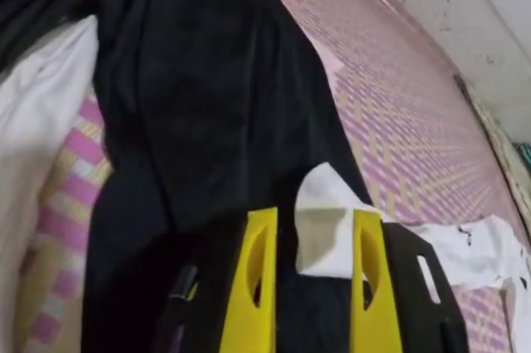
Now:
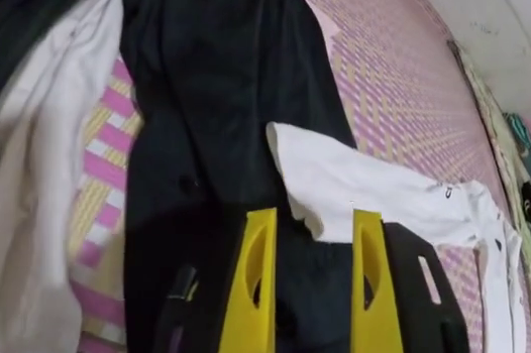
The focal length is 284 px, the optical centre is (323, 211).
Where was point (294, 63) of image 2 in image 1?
[291, 100]
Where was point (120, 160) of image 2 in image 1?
[82, 216]
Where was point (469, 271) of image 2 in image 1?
[497, 319]
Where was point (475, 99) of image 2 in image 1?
[486, 132]
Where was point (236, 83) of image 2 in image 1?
[222, 124]
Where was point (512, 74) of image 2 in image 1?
[519, 102]
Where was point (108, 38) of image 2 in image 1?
[75, 75]
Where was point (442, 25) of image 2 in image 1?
[447, 60]
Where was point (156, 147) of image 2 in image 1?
[124, 201]
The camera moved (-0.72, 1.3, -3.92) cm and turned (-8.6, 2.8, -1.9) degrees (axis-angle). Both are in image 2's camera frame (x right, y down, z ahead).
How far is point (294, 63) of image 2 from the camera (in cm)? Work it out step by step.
In image 1: (291, 100)
Lens distortion: too large to triangulate
Estimated depth ≈ 26.6 cm
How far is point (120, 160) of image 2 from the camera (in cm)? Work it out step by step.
In image 1: (82, 216)
Lens distortion: too large to triangulate
Estimated depth ≈ 15.3 cm
